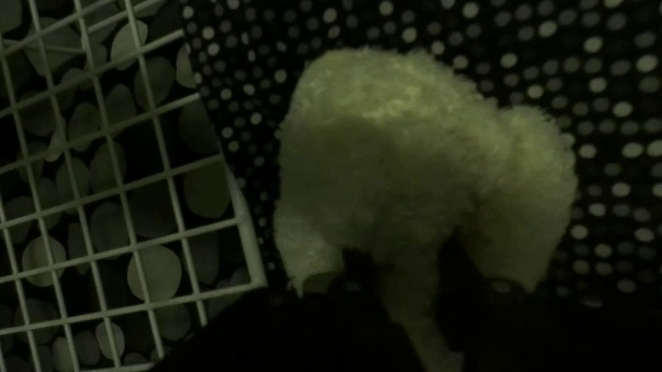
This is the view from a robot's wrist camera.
What depth does the camera see the teddy bear located at (422,141) at (inches)?
Answer: 5.5
Does pixel (209,48) or pixel (327,280) sit farther from the camera?
Answer: pixel (209,48)
How much distance separates the camera from pixel (431,94) (inches)?
Answer: 5.7
Check if pixel (383,234) is closer to camera than pixel (237,130).
Answer: Yes
So how far away from us is pixel (452,176) in this picture (inches)?
Answer: 5.7
Please report the distance between the lens and pixel (465,249). Measure in inches.
Answer: 6.2
